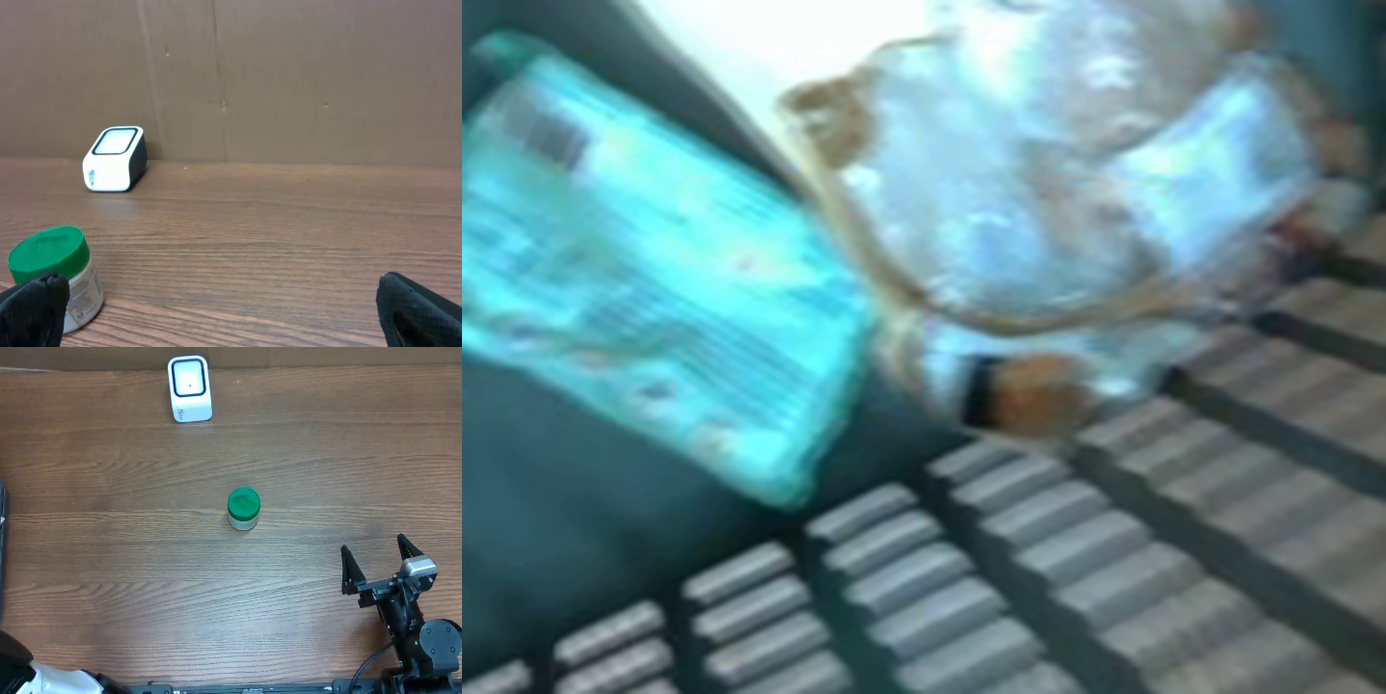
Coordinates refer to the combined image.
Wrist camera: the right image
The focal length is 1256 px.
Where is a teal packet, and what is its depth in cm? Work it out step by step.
Location: (617, 263)
Edges: (572, 398), (711, 149)
Size in pixels = √((711 − 572)² + (398 − 149)²) = 285 px
Physical size ≈ 7.1 cm
Depth = focal length × physical size / size in pixels = 1256 × 7.1 / 285 = 31.3 cm
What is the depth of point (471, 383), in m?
0.324
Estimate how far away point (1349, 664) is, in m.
0.204
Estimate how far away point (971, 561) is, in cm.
28.6
